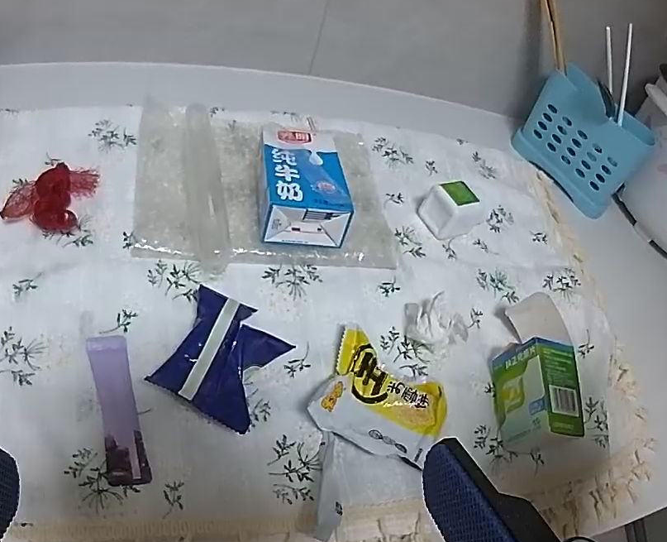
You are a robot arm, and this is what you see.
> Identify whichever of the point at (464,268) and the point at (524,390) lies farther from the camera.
I'd go with the point at (464,268).
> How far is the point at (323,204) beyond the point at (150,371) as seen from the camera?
6.2 cm, approximately.
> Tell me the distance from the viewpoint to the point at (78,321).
It's roughly 31.7 cm from the lens.
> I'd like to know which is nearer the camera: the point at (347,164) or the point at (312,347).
The point at (312,347) is closer to the camera.
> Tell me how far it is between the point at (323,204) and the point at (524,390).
About 20.3 cm, straight-line.
